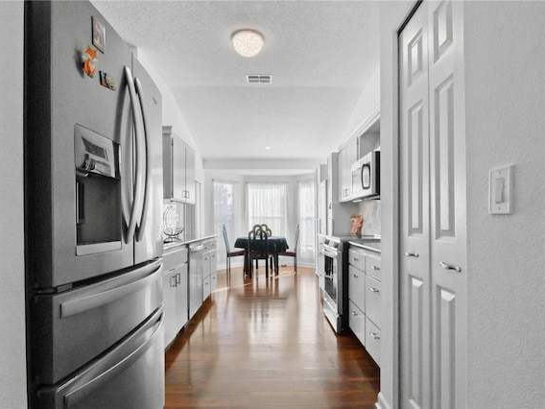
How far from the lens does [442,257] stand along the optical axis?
1300 millimetres

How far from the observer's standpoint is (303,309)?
4.05m

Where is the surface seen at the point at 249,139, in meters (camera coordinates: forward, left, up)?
(6.05, 0.40, 1.15)

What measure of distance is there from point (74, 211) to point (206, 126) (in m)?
4.76

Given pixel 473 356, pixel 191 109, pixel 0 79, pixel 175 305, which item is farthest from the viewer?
pixel 191 109

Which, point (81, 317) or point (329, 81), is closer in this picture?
point (81, 317)

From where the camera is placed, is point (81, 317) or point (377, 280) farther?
point (377, 280)

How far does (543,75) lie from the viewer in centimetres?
74

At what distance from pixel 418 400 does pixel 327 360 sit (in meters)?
1.09

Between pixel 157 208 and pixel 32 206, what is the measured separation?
71cm

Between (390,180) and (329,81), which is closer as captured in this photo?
(390,180)

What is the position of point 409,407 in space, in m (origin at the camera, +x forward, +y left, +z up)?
(1.63, -0.66, -0.98)

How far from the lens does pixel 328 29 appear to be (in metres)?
3.12

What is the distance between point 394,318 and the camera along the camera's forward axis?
1740mm

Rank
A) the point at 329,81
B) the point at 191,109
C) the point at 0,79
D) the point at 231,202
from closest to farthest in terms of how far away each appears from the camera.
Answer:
the point at 0,79, the point at 329,81, the point at 191,109, the point at 231,202

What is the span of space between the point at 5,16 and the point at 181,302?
268cm

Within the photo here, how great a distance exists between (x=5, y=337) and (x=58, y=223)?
30 cm

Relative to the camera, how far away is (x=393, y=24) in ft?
5.84

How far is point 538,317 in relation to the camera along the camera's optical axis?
76cm

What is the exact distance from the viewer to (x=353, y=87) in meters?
4.47

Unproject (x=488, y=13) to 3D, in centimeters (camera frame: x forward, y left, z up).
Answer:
(94, -60, 53)

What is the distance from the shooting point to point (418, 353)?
1527mm

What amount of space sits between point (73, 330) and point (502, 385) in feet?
3.89
